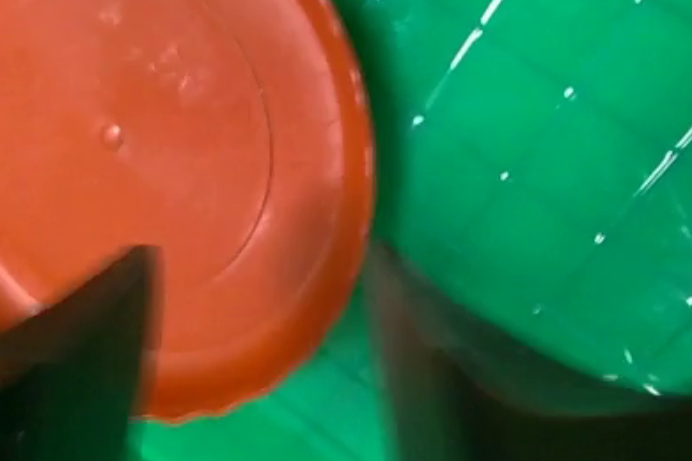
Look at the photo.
Operator: One statement says the green plastic bin at (597, 18) is right of the image centre; another says it is left. Which should be rejected, the first or the second?
Robot: the second
Operator: If the image is split into two equal columns numbered 0 and 1 from the left, which holds the red-orange plate at (103, 59), column 1 or column 0?
Robot: column 0
